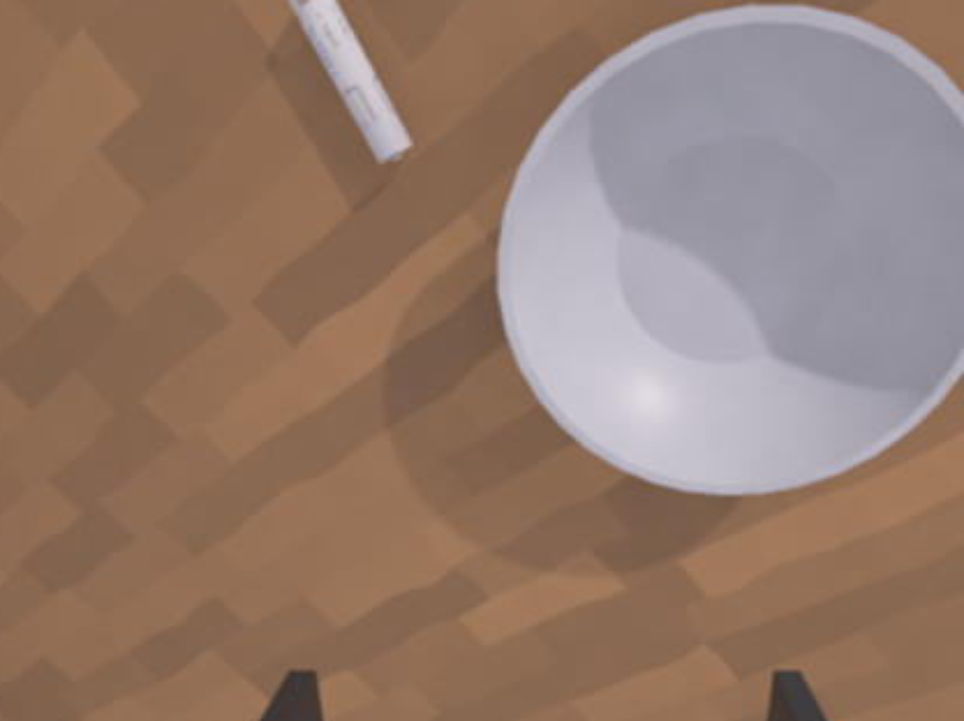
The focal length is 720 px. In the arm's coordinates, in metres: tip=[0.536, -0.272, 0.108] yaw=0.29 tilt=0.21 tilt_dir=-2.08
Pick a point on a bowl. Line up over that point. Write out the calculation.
Bowl: pixel (752, 250)
Where the gripper would land: (595, 459)
Error right in the picture ≈ 0.043 m
Error up in the picture ≈ 0.074 m
Picture right, in the arm's axes = (cos(yaw), sin(yaw)) = (cos(0.29), sin(0.29)) = (0.958, 0.286)
Picture up, in the arm's axes = (-sin(yaw), cos(yaw)) = (-0.286, 0.958)
Move = error right × picture right + error up × picture up = 0.043 × (0.958, 0.286) + 0.074 × (-0.286, 0.958) = (0.020, 0.083) m
New position = tip + move = (0.536, -0.272) + (0.020, 0.083) = (0.556, -0.189) m
Length of the move = √(0.020² + 0.083²) = 0.085 m
Lined up before moving (within 0.02 m)? 0.085 ≥ 0.02, so no
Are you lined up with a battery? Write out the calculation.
Battery: pixel (352, 75)
Where the gripper would land: (595, 459)
Error right in the picture ≈ -0.066 m
Error up in the picture ≈ 0.118 m
Picture right, in the arm's axes = (cos(yaw), sin(yaw)) = (cos(0.29), sin(0.29)) = (0.958, 0.286)
Picture up, in the arm's axes = (-sin(yaw), cos(yaw)) = (-0.286, 0.958)
Move = error right × picture right + error up × picture up = -0.066 × (0.958, 0.286) + 0.118 × (-0.286, 0.958) = (-0.097, 0.094) m
New position = tip + move = (0.536, -0.272) + (-0.097, 0.094) = (0.439, -0.178) m
Length of the move = √((-0.097)² + 0.094²) = 0.135 m
Lined up (within 0.02 m)? 0.135 ≥ 0.02, so no
